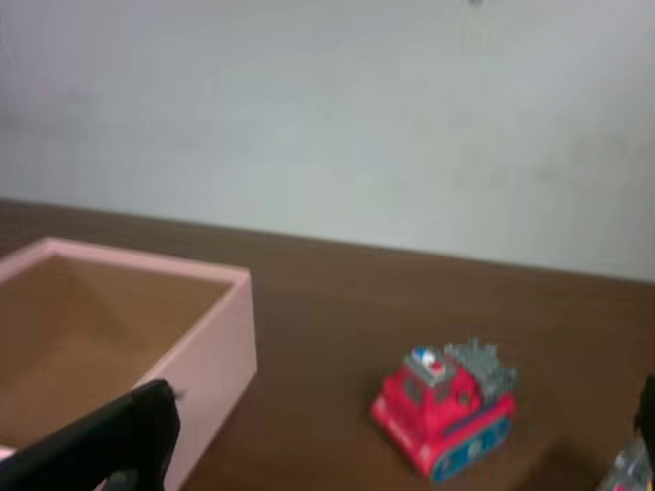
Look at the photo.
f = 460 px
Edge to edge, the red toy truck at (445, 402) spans 96 millimeters.
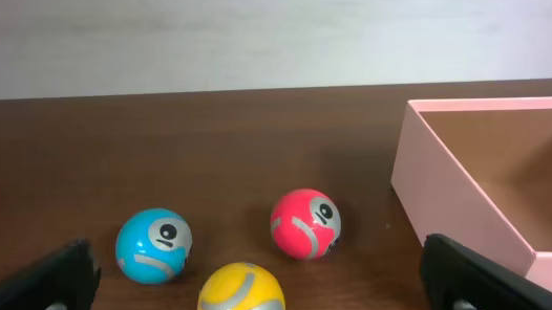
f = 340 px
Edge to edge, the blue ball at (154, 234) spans 55 millimeters.
